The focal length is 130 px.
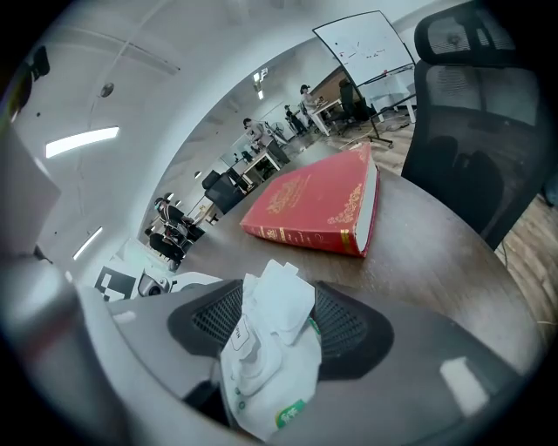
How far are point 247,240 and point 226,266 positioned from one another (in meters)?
0.093

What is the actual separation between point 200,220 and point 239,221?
6.760 feet

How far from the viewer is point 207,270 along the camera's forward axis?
405 mm

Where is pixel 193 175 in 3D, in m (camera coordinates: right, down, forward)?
(-2.894, -1.441, 3.874)

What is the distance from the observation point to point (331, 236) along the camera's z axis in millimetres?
129

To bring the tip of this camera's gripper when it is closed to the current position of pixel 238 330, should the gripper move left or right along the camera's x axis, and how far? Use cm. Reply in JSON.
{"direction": "left", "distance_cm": 4.1}

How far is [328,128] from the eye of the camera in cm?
334.7

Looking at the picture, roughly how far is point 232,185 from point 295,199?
1.983 metres

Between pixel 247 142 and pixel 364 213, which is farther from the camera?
pixel 247 142

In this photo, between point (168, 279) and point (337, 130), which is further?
point (337, 130)

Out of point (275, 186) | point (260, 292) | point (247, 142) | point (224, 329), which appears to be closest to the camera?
point (224, 329)

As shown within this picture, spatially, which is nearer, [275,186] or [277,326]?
[277,326]

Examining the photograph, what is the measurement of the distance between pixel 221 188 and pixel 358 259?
2187 mm

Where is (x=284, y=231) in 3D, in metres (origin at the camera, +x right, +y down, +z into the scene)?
(0.008, 0.019, 0.190)

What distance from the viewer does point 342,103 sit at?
2.239 meters

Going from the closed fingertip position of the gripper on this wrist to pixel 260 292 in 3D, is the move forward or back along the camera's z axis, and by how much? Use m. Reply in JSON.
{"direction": "forward", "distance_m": 0.045}

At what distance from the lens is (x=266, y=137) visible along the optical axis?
9.842ft

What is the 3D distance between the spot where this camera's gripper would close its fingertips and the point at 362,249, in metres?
0.097

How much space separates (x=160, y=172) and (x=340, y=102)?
4.787m

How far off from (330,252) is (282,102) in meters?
5.299

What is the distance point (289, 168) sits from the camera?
0.554 m

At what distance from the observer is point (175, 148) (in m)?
2.320

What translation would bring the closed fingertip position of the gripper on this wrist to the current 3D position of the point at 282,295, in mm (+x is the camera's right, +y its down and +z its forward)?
(10, 30, 23)

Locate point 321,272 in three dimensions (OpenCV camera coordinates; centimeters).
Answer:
(5.4, 6.9, 15.6)

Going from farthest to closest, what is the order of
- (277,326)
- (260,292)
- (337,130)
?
(337,130)
(260,292)
(277,326)

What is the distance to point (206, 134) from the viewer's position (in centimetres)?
337.0

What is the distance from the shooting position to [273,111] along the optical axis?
379.6cm
